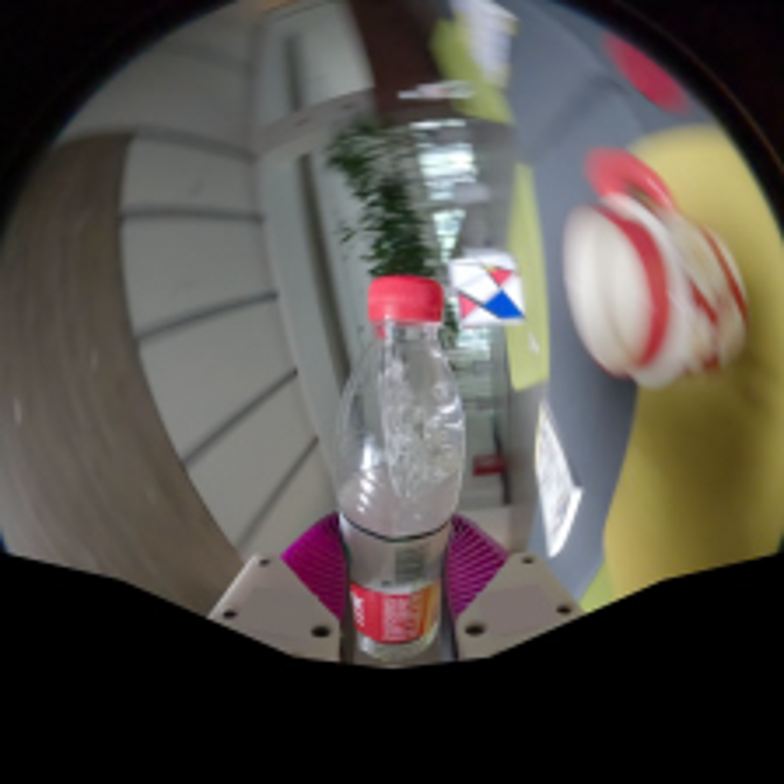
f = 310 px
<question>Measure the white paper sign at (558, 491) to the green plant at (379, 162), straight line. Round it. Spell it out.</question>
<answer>Four hundred seventeen centimetres</answer>
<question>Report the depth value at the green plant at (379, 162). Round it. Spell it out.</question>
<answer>Three hundred eighteen centimetres</answer>
